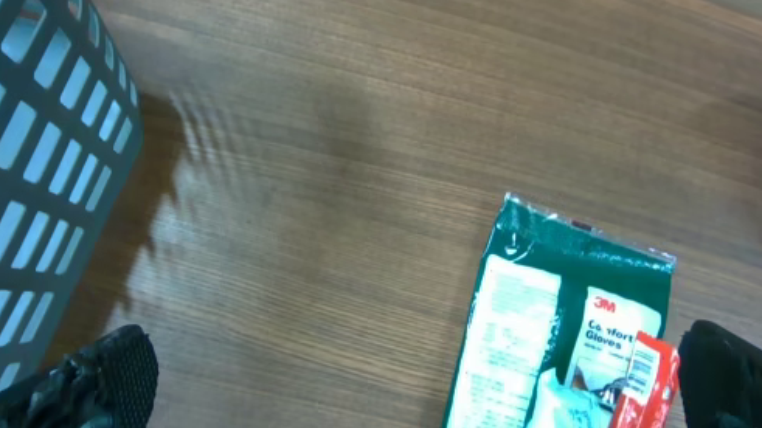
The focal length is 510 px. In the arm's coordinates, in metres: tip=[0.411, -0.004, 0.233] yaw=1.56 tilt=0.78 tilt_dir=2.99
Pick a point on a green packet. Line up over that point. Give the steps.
Green packet: at (570, 290)
Where the gripper would land: (365, 343)
Offset right in the picture: about 0.138 m
Offset up in the picture: about 0.034 m
Picture right, in the arm's axes = (cos(yaw), sin(yaw)) = (cos(1.56), sin(1.56)) = (0.011, 1.000)
Picture up, in the arm's axes = (-sin(yaw), cos(yaw)) = (-1.000, 0.011)
Move = offset right * picture right + offset up * picture up = 0.138 * (0.011, 1.000) + 0.034 * (-1.000, 0.011) = (-0.032, 0.138) m
New position = tip + move = (0.411, -0.004) + (-0.032, 0.138) = (0.379, 0.134) m
Distance to move = sqrt((-0.032)^2 + 0.138^2) = 0.142 m
Already lined up (within 0.02 m)? 0.142 >= 0.02, so no
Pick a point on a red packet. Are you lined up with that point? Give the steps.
Red packet: at (643, 403)
Where the gripper would land: (365, 343)
Offset right in the picture: about 0.182 m
Offset up in the picture: about -0.038 m
Picture right, in the arm's axes = (cos(yaw), sin(yaw)) = (cos(1.56), sin(1.56)) = (0.011, 1.000)
Picture up, in the arm's axes = (-sin(yaw), cos(yaw)) = (-1.000, 0.011)
Move = offset right * picture right + offset up * picture up = 0.182 * (0.011, 1.000) + (-0.038) * (-1.000, 0.011) = (0.040, 0.182) m
New position = tip + move = (0.411, -0.004) + (0.040, 0.182) = (0.451, 0.178) m
Distance to move = sqrt(0.040^2 + 0.182^2) = 0.186 m
Lined up (within 0.02 m)? 0.186 >= 0.02, so no
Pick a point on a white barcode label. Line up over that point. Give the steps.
White barcode label: at (643, 368)
Where the gripper would land: (365, 343)
Offset right in the picture: about 0.185 m
Offset up in the picture: about -0.016 m
Picture right, in the arm's axes = (cos(yaw), sin(yaw)) = (cos(1.56), sin(1.56)) = (0.011, 1.000)
Picture up, in the arm's axes = (-sin(yaw), cos(yaw)) = (-1.000, 0.011)
Move = offset right * picture right + offset up * picture up = 0.185 * (0.011, 1.000) + (-0.016) * (-1.000, 0.011) = (0.018, 0.185) m
New position = tip + move = (0.411, -0.004) + (0.018, 0.185) = (0.429, 0.181) m
Distance to move = sqrt(0.018^2 + 0.185^2) = 0.186 m
Already lined up (within 0.02 m)? 0.186 >= 0.02, so no
